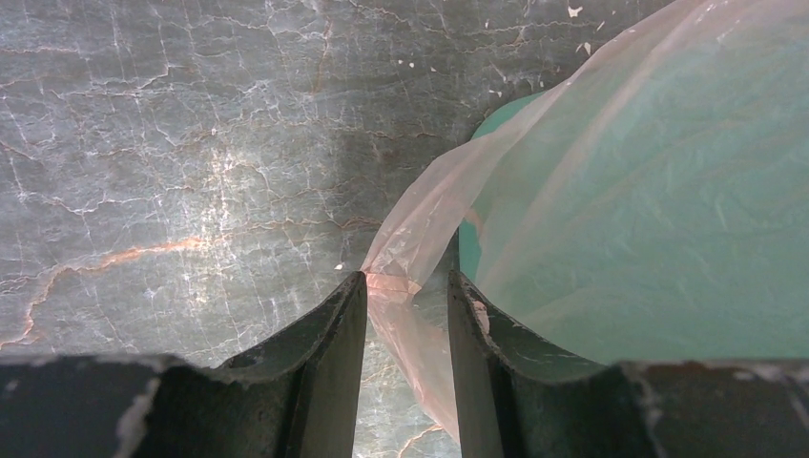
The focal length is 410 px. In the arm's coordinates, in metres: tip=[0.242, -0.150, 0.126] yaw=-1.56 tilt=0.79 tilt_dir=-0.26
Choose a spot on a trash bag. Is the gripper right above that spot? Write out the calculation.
Trash bag: at (628, 195)
Where the gripper would land: (360, 237)
Offset right in the picture ≈ 0.176 m
Offset up in the picture ≈ 0.023 m
Picture right, in the arm's axes = (cos(yaw), sin(yaw)) = (cos(-1.56), sin(-1.56)) = (0.011, -1.000)
Picture up, in the arm's axes = (-sin(yaw), cos(yaw)) = (1.000, 0.011)
Move = offset right · picture right + offset up · picture up = 0.176 · (0.011, -1.000) + 0.023 · (1.000, 0.011) = (0.025, -0.176) m
Target = tip + move = (0.242, -0.150) + (0.025, -0.176) = (0.267, -0.326) m
Distance to move = √(0.025² + (-0.176)²) = 0.178 m
Lined up (within 0.02 m)? 0.178 ≥ 0.02, so no
